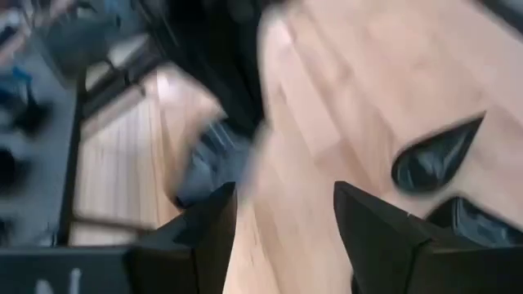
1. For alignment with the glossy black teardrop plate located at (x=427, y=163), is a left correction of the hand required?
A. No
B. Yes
A.
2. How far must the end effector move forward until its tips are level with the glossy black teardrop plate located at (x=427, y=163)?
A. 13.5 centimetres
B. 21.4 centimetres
A.
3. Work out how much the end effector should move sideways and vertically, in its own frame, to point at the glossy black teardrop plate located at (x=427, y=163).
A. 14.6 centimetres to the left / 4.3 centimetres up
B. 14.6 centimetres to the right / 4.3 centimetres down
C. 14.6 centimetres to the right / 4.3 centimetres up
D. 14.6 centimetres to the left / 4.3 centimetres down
B.
